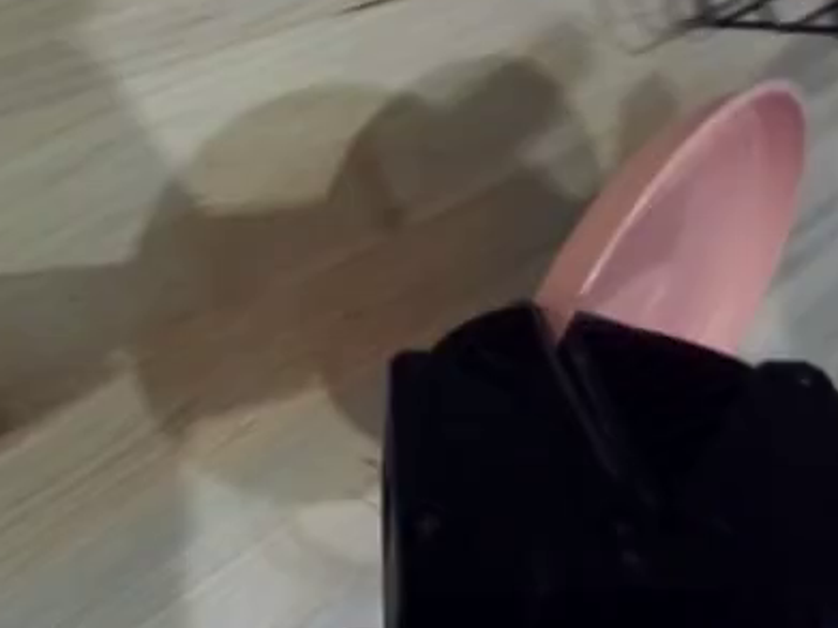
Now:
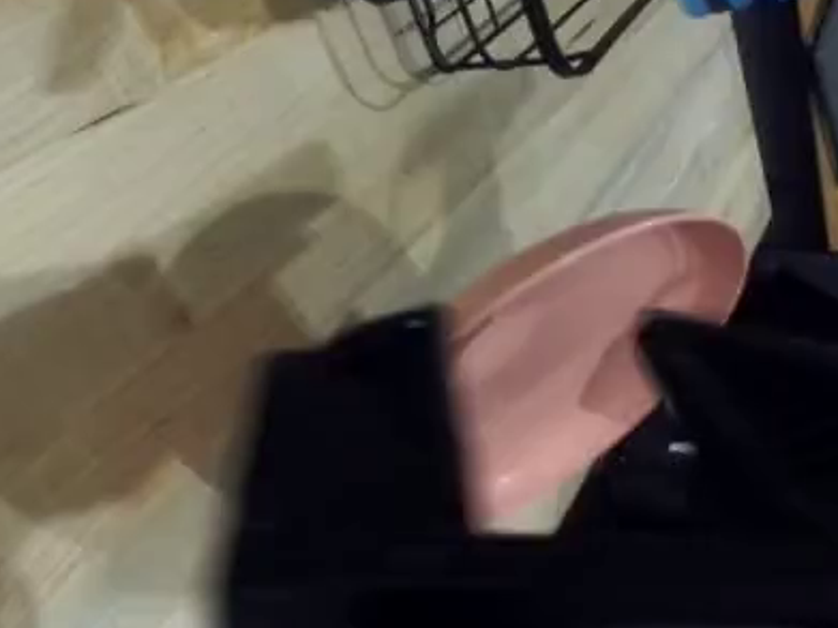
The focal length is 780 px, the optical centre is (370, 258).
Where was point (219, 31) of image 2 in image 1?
out of view
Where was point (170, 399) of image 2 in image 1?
[368, 293]
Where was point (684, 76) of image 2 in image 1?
out of view
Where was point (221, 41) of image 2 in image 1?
out of view
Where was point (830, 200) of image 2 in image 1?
out of view
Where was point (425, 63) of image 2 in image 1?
[690, 13]
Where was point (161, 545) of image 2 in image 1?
[331, 428]
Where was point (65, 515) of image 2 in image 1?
[256, 374]
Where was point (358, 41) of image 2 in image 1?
out of view
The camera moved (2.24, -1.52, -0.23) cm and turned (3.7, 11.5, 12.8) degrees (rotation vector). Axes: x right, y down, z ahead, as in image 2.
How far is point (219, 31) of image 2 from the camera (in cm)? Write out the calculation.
Match in image 1: out of view, so can't triangulate
Depth ≈ 34.0 cm
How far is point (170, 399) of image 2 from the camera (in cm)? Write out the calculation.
Match in image 1: (368, 293)
Lens distortion: small
Corrected for the turn = (368, 293) rotated by (-3.7, -11.5, -12.8) degrees = (224, 362)
Disparity in x = 224 - 170 = 54 px
Pixels from centre = 224 - 370 = -146 px
Depth = (focal length · move right - pixels from centre · move ahead) / disparity = (780 · 2.24 - (-146) · (-0.23)) / 54 = (1747.2 - 33.58) / 54 = 1713.62 / 54 = 31.7 cm
